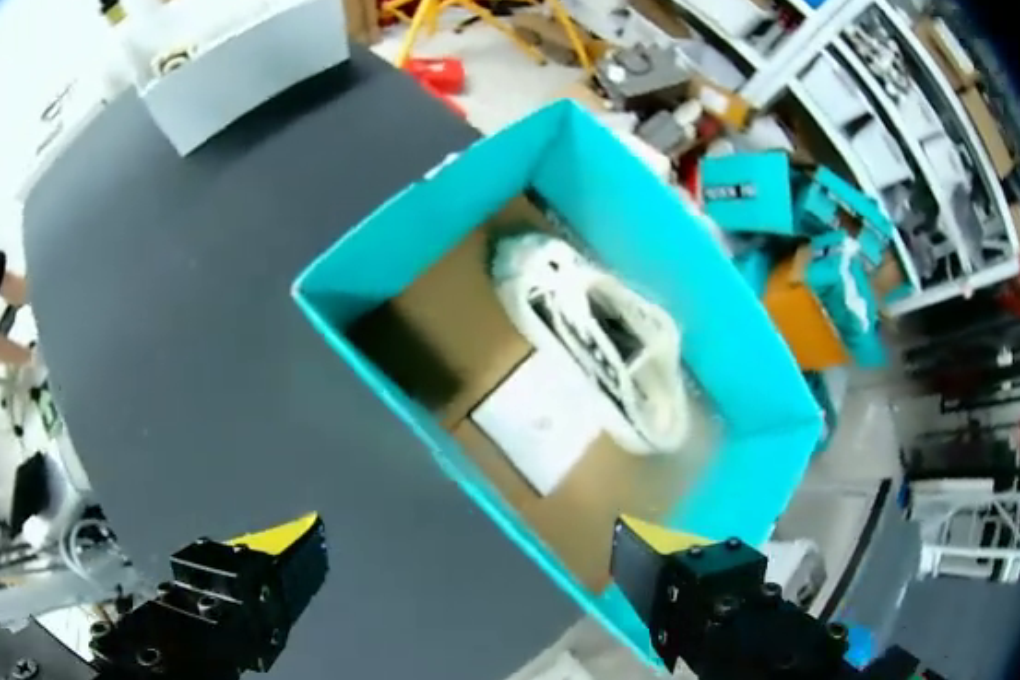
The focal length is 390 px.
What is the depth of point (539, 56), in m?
1.374
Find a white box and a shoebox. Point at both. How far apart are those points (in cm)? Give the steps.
White box: at (539, 419), depth ≈ 39.3 cm
Shoebox: at (401, 295), depth ≈ 38.5 cm
Difference in the image plane ≈ 18.8 cm
Depth difference = 39.3 - 38.5 = 0.8 cm
Straight-line distance = sqrt(difference in the image plane^2 + depth difference^2) = sqrt(18.8^2 + 0.8^2) = 18.8 cm
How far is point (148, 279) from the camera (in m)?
0.346
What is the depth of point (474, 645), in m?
0.354
